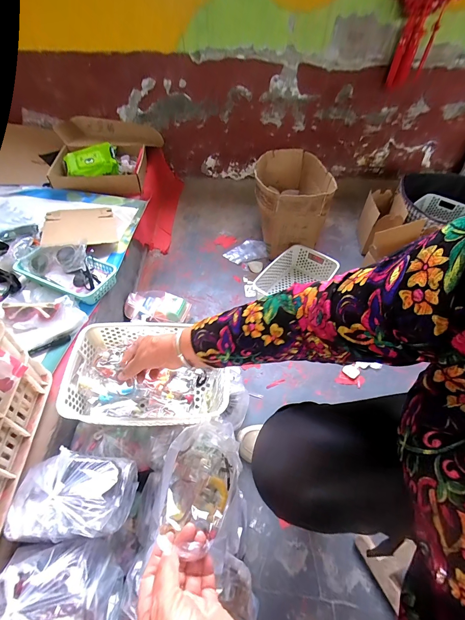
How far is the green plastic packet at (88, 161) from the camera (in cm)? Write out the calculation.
Opposite edges: (64, 164), (115, 158)
Real size ≈ 20.8 cm
Size in pixels = √((115 − 64)² + (164 − 158)²) = 51 px
Focal length ≈ 280 px
Distance from the camera = focal length × real size / size in pixels = 280 × 20.8 / 51 = 114.2 cm
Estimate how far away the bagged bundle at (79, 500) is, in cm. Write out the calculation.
Opposite edges: (13, 497), (134, 497)
Real size ≈ 19.0 cm
Size in pixels = 134 − 13 = 121 px
Distance from the camera = focal length × real size / size in pixels = 280 × 19.0 / 121 = 44.0 cm
